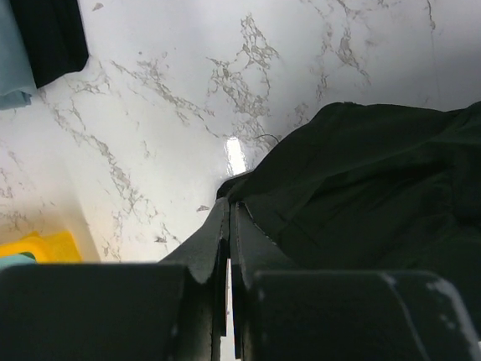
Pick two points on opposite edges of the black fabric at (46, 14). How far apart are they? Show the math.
Actual size ≈ 5.9 cm
Edge pixels: (17, 24), (77, 5)
Apparent size = √((77 - 17)² + (24 - 5)²) = 63 px
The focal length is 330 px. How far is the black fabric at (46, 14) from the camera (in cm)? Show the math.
Distance = focal length × actual size / apparent size = 330 × 5.9 / 63 = 30.9 cm
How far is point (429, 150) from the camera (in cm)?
28.7
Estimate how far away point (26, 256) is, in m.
0.370
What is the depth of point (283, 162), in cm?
29.6
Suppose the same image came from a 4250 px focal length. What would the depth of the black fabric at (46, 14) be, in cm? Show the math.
Distance = focal length × actual size / apparent size = 4250 × 5.9 / 63 = 398.0 cm
